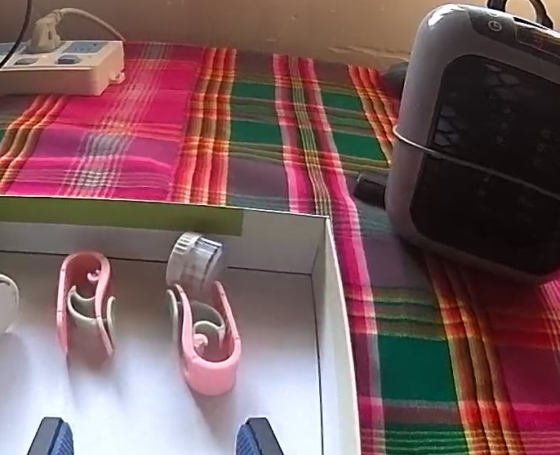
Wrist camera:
Operator: What depth does the camera see the spot at (409, 363) at? (Unit: metres) Round it.
Robot: From the viewpoint of this photo, the spot at (409, 363) is 0.21 metres away.
Operator: From where this photo was taken, how far away is the spot at (402, 275)? (Unit: metres) Round it.
Robot: The camera sees the spot at (402, 275) at a depth of 0.25 metres.
Operator: Camera distance of the spot at (48, 171)? (Unit: metres) Round it.
Robot: In this image, the depth of the spot at (48, 171) is roughly 0.28 metres.
